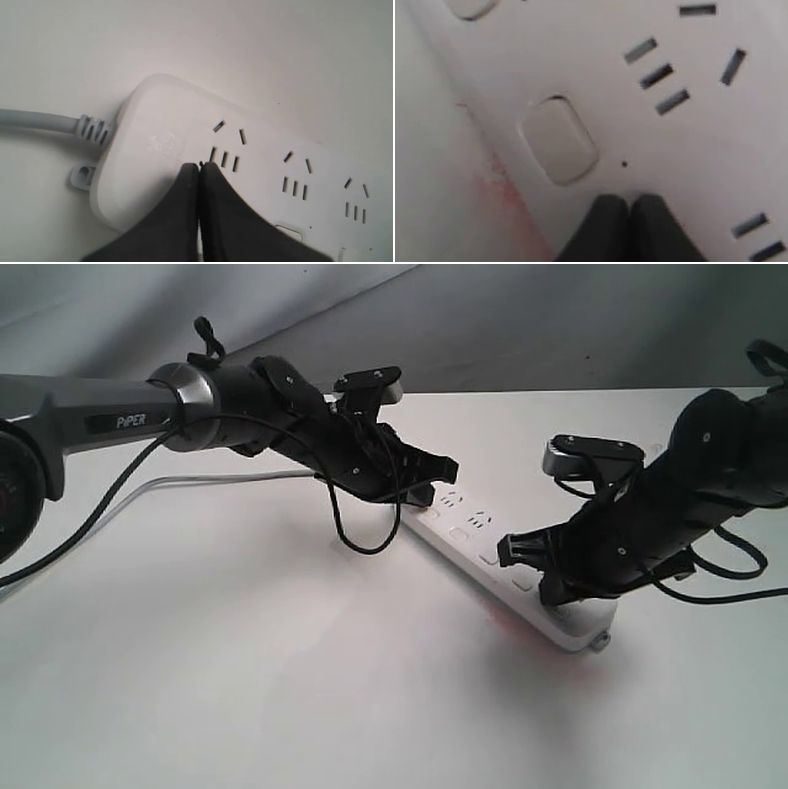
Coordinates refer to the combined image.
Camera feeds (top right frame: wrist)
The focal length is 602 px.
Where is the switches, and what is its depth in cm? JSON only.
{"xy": [557, 140], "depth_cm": 13.3}
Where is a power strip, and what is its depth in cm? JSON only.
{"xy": [747, 130], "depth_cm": 12.3}
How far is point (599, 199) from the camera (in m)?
0.116
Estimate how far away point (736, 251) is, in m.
0.123
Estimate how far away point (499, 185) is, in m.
0.145
